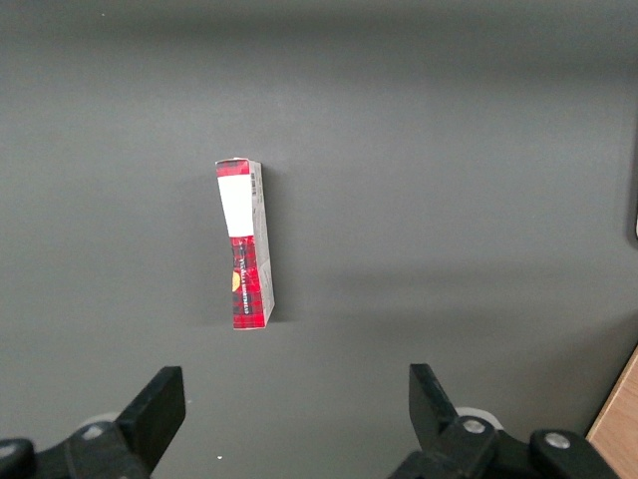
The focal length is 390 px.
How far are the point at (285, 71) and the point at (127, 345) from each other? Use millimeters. About 445mm
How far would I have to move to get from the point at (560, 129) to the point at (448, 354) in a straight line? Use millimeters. About 345mm
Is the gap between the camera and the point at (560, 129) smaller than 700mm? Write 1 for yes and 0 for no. 1
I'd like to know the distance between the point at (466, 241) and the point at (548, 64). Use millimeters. About 248mm
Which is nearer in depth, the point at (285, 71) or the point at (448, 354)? The point at (285, 71)
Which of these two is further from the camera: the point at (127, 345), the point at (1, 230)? The point at (127, 345)
